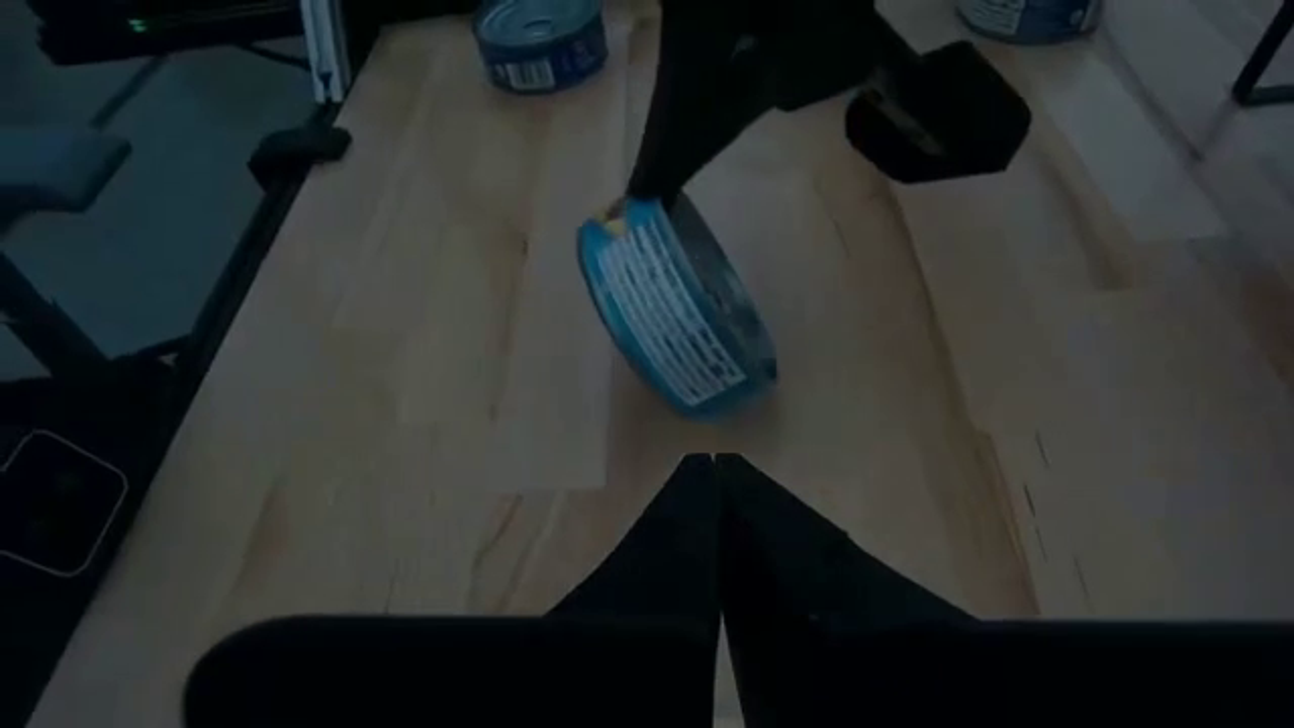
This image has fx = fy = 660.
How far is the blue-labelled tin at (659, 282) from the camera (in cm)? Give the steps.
Real size: about 7.6 cm
Edge pixels: (616, 207), (733, 408)
Size in pixels = sqrt((733 - 616)^2 + (408 - 207)^2) = 233 px
Distance from the camera = focal length * real size / size in pixels = 660 * 7.6 / 233 = 21.5 cm
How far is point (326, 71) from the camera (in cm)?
44.9
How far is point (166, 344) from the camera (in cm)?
31.9
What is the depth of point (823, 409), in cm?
25.6
